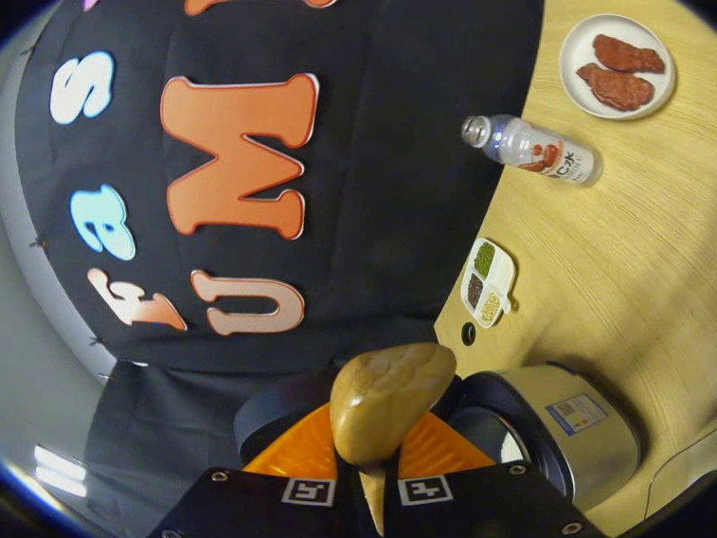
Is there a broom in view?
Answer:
nope
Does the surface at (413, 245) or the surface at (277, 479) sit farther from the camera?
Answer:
surface at (413, 245)
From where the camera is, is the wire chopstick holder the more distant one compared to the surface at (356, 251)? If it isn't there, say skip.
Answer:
skip
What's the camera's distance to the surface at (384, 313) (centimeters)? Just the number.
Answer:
79.4
